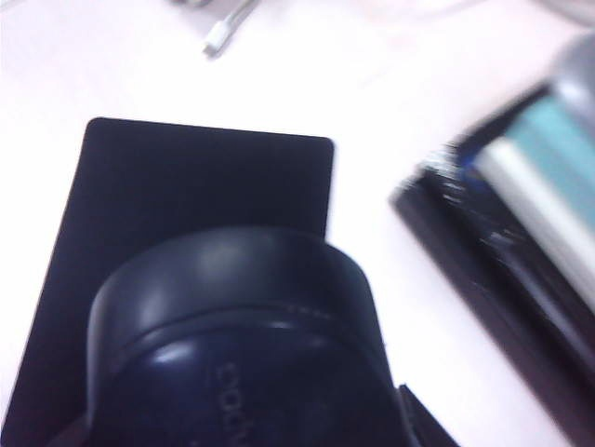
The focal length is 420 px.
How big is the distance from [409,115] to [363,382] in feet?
0.842

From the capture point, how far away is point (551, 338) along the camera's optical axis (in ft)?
0.720

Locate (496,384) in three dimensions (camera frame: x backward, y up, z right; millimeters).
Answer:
(-247, -94, 113)

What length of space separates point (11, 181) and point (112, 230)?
89mm

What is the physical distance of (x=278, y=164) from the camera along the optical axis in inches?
11.63

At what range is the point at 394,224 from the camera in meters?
0.279

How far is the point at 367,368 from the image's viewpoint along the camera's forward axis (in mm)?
79

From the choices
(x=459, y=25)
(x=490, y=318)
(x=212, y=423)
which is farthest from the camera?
(x=459, y=25)

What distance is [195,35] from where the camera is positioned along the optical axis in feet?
1.094

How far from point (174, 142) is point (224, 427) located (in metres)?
0.263

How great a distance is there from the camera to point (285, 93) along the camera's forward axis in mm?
314

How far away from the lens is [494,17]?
1.062 ft

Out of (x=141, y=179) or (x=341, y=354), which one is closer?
(x=341, y=354)

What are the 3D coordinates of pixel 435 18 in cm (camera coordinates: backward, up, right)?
(-32.6, 15.6, 10.2)

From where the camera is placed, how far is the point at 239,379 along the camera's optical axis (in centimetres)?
7.2

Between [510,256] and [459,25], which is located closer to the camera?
[510,256]

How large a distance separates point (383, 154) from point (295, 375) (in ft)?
0.787

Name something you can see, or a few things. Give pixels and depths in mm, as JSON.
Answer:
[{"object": "black mouse", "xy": [237, 345], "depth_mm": 72}]
